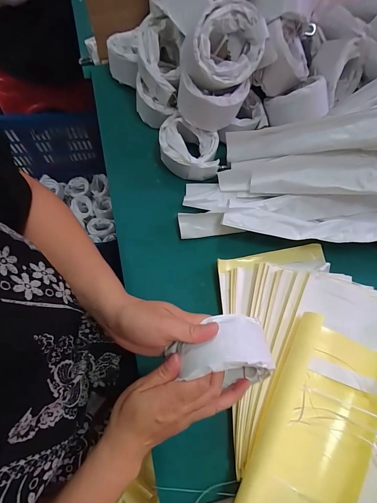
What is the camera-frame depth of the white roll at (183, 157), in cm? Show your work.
Opposite edges: (179, 115), (179, 177)
Physical size across the line of sight ≈ 10.2 cm
Apparent size = 177 - 115 = 62 px
Focal length ≈ 270 px
Depth = focal length × physical size / apparent size = 270 × 10.2 / 62 = 44.4 cm
